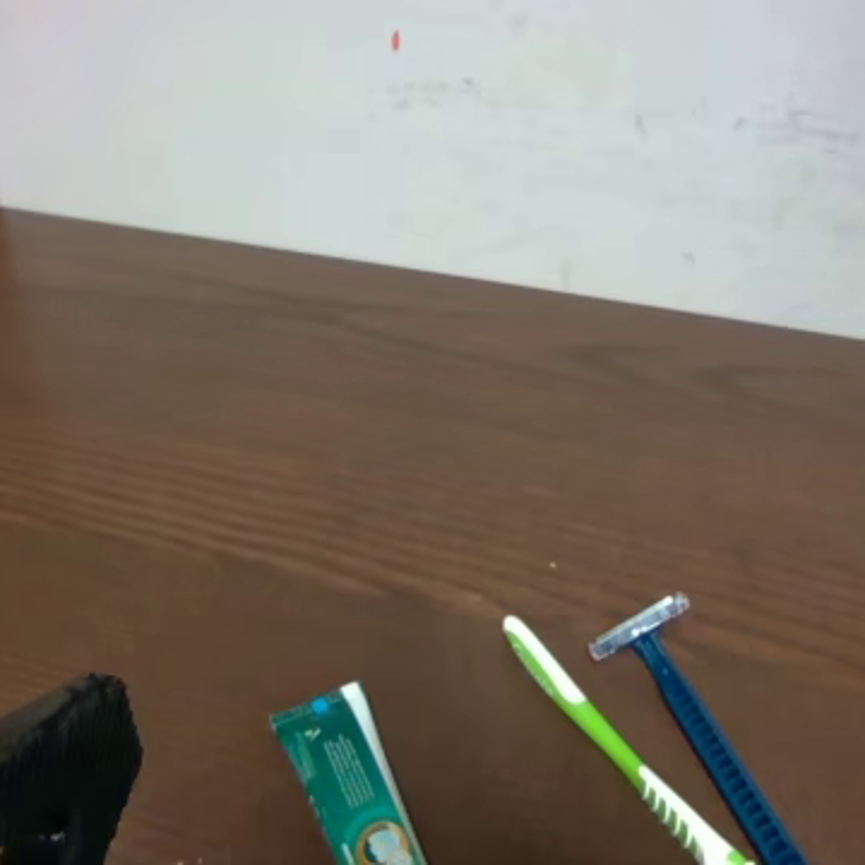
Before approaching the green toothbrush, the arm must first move 0.065 metres right and 0.148 metres down.
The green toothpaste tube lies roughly 0.189 metres from the fingertips.
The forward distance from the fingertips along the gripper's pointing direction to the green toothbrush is 0.094 metres.
